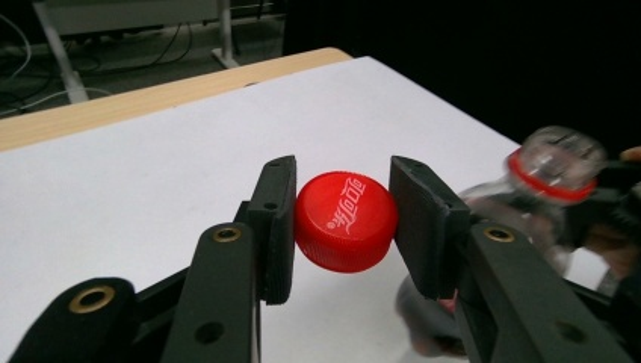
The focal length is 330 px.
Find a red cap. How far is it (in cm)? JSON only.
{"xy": [345, 220], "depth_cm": 9.6}
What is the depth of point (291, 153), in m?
0.415
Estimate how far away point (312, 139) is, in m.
0.440
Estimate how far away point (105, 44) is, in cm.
168.0
